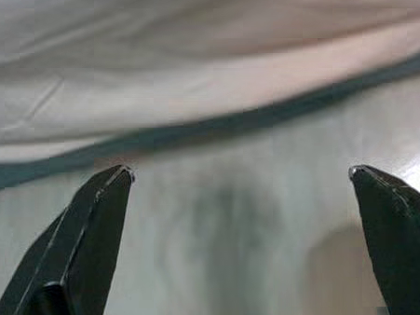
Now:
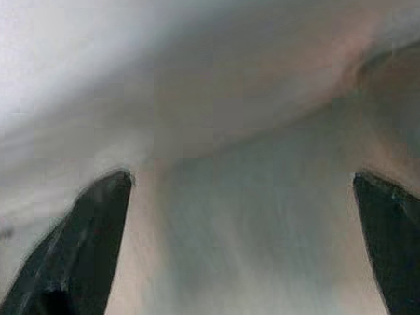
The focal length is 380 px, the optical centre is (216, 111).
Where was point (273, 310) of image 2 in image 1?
out of view
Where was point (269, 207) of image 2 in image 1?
[235, 240]
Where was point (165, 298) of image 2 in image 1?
[106, 313]
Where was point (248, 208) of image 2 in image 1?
[213, 236]
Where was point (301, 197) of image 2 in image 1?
[270, 237]
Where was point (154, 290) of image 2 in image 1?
hidden
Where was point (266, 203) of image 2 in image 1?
[233, 236]
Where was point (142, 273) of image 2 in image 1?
hidden
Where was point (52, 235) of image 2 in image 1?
on the gripper
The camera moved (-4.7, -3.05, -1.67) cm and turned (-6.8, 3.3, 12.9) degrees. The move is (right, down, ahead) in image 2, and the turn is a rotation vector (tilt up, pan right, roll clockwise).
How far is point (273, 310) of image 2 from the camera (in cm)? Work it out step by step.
In image 1: out of view, so can't triangulate
Estimated depth ≈ 51.2 cm
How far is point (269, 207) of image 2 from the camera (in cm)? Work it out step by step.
In image 1: (235, 240)
Lens distortion: small
With the camera's turn undone = (235, 240) rotated by (6.8, -3.3, -12.9) degrees = (235, 187)
Shift in x = 235 - 269 = -34 px
Pixels from centre = 235 - 216 = 19 px
Depth = (focal length * move right - pixels from centre * move ahead) / shift = (380 * (-4.7) - 19 * (-1.67)) / (-34) = (-1786 - (-31.73)) / (-34) = -1754.27 / (-34) = 51.6 cm
